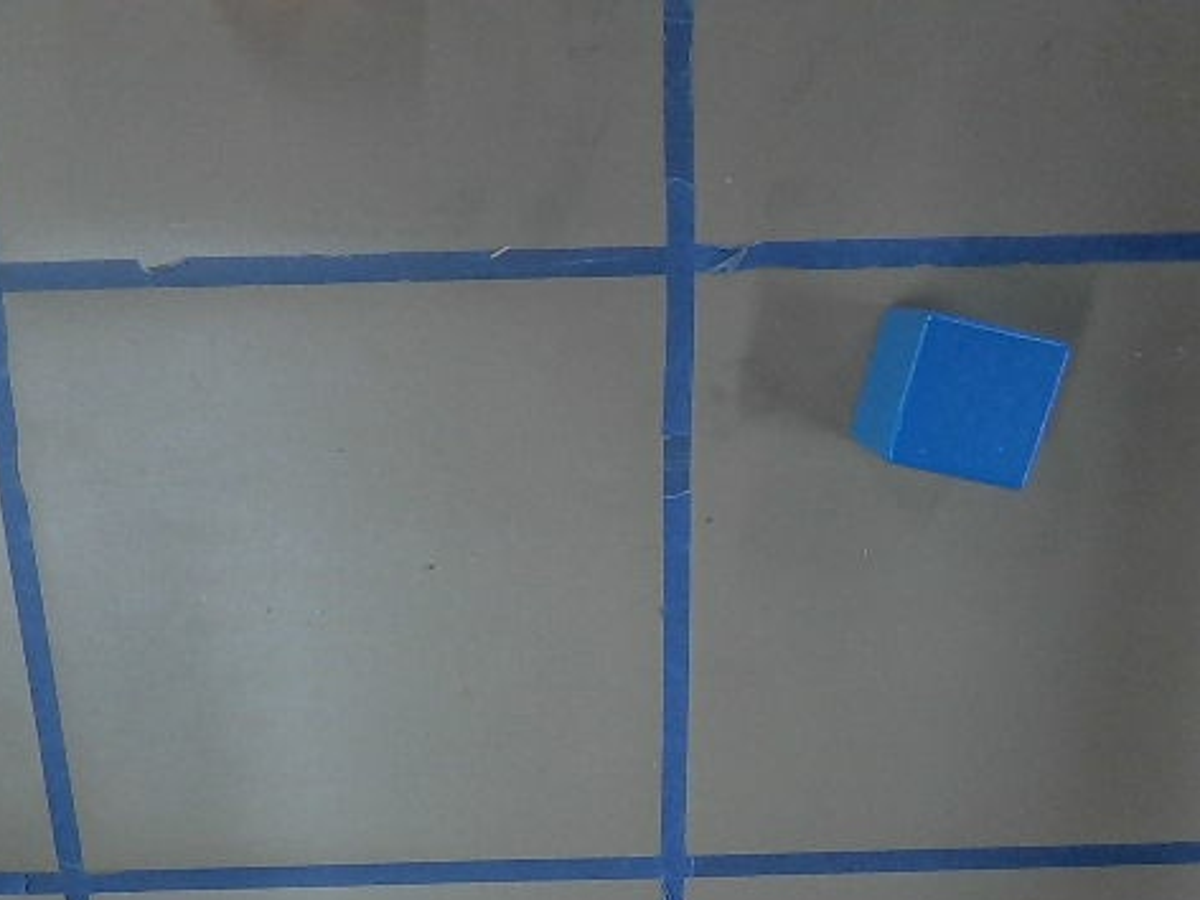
right or left: to end up in the horizontal centre of the frame, which way does the blue block seen at (954, 400) move?
Left
Does the blue block seen at (954, 400) have a width larger than 0.15m?
Nope
